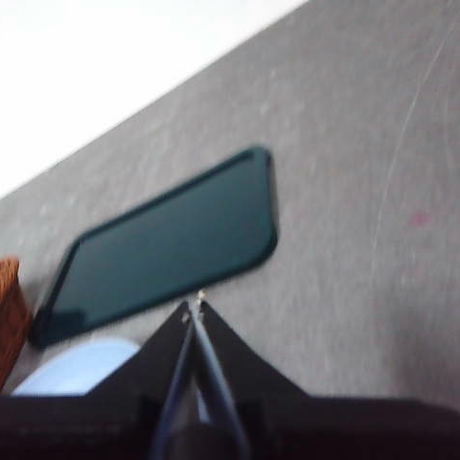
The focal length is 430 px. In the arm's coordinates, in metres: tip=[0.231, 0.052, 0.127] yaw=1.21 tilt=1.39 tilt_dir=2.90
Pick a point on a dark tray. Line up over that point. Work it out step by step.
Dark tray: at (167, 239)
Where the gripper would land: below the picture
Error right in the picture ≈ -0.097 m
Error up in the picture ≈ 0.247 m
Picture right, in the arm's axes = (cos(yaw), sin(yaw)) = (cos(1.21), sin(1.21)) = (0.353, 0.936)
Picture up, in the arm's axes = (-sin(yaw), cos(yaw)) = (-0.936, 0.353)
Move = error right × picture right + error up × picture up = -0.097 × (0.353, 0.936) + 0.247 × (-0.936, 0.353) = (-0.265, -0.004) m
Goal = tip + move = (0.231, 0.052) + (-0.265, -0.004) = (-0.034, 0.048) m
Distance to move = √((-0.265)² + (-0.004)²) = 0.265 m
Already lined up (within 0.02 m)? 0.265 ≥ 0.02, so no
